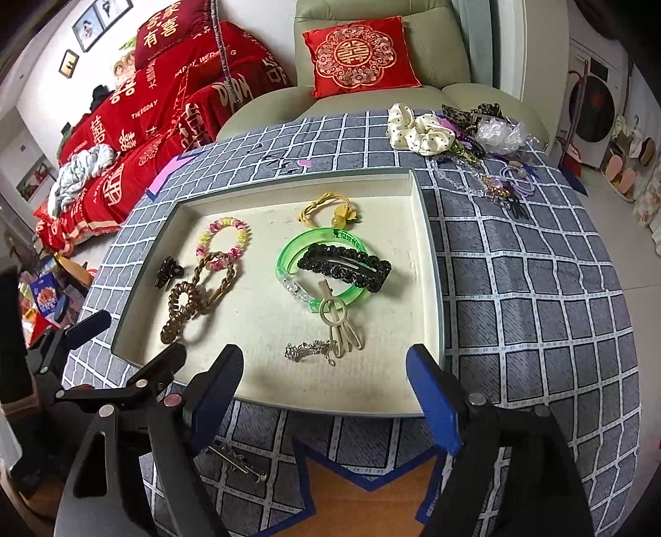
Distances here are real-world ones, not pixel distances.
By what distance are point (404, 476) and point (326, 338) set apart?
0.115 m

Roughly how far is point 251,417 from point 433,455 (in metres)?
0.131

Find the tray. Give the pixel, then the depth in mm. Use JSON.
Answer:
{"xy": [429, 256], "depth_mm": 175}

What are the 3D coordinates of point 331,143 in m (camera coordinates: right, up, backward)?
(0.011, 0.202, -0.330)

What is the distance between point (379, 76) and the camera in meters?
0.662

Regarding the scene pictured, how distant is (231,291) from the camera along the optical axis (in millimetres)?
224

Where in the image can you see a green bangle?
[288, 251]

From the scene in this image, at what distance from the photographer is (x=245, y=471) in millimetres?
140

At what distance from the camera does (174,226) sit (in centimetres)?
27.8

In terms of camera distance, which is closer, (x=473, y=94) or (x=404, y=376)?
(x=404, y=376)

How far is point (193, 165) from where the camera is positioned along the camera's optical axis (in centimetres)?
42.2

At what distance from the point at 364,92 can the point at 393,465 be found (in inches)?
37.86

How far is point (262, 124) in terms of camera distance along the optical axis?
62.0 centimetres

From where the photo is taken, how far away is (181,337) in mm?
210

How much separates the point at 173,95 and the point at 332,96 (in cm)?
108.5

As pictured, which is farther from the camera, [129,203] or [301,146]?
[129,203]

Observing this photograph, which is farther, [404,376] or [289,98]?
[289,98]

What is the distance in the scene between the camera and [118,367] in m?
0.211

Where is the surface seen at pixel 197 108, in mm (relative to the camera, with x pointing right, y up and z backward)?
(-458, 632, -676)
